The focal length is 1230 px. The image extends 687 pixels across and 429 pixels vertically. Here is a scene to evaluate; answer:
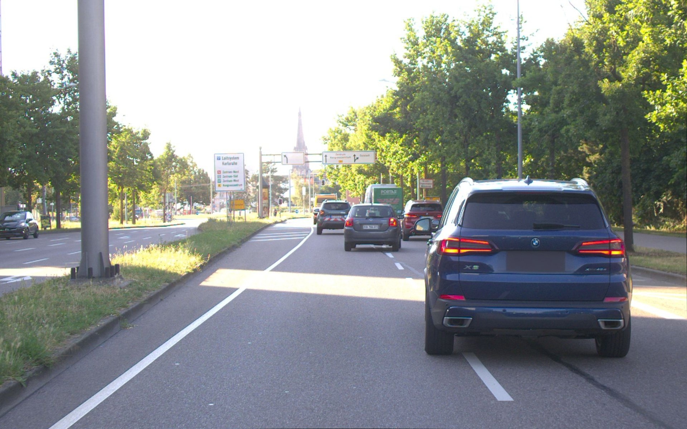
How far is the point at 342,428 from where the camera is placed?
8.36m

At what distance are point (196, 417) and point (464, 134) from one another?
52596 mm

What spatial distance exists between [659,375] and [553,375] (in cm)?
94

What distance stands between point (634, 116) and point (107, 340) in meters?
19.8

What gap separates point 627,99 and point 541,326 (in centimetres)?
1970

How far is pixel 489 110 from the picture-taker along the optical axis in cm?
4851

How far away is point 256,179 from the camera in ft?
210

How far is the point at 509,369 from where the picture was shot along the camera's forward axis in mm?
11348

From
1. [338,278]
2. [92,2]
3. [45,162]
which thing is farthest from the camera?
[45,162]

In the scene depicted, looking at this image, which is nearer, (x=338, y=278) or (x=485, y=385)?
(x=485, y=385)

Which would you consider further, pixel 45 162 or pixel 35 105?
pixel 45 162

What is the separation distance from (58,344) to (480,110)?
1660 inches

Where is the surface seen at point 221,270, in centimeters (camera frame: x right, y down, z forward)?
(-263, 132, 2700)

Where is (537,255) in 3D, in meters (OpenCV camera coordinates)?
(1.69, 0.39, 10.58)

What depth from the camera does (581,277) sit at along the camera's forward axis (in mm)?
10550

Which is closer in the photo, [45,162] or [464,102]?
[464,102]

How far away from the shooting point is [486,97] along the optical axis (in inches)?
1954

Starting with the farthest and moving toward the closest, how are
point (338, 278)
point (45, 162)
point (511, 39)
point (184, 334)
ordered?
point (45, 162)
point (511, 39)
point (338, 278)
point (184, 334)

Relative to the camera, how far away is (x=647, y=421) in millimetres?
8786

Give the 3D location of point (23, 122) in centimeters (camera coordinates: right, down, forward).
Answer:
(-1831, -503, 7053)

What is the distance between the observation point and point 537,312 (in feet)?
34.8

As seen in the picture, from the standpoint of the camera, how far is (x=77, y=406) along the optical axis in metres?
9.11

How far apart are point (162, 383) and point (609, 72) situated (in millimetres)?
22334
